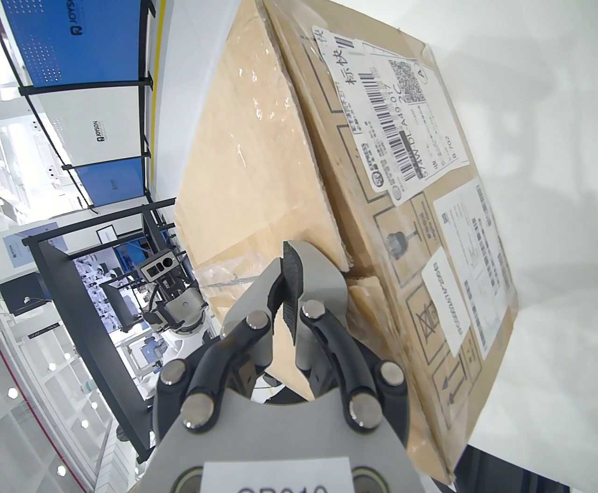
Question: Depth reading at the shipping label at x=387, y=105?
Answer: About 111mm

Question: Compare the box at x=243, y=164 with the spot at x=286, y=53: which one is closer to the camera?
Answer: The spot at x=286, y=53

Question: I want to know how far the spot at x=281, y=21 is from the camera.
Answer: About 78mm

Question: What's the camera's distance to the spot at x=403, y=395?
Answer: About 63mm

